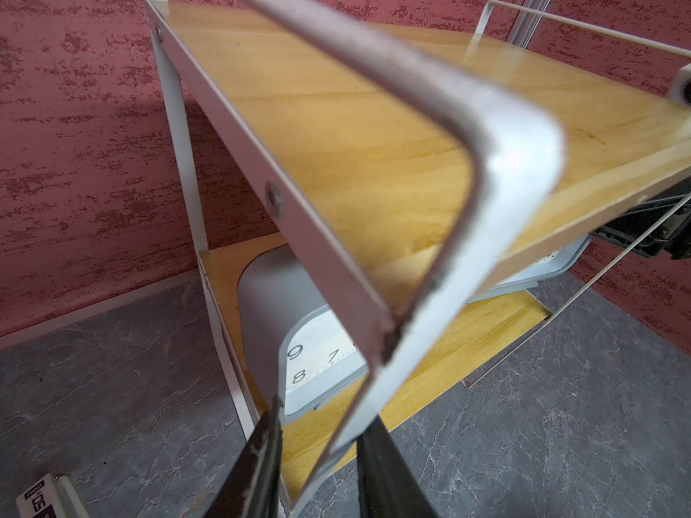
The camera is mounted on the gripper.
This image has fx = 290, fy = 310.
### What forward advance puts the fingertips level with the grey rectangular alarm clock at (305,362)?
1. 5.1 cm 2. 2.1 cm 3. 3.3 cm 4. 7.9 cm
1.

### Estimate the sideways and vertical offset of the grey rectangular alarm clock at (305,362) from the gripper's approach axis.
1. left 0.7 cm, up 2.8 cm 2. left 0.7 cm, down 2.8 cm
2.

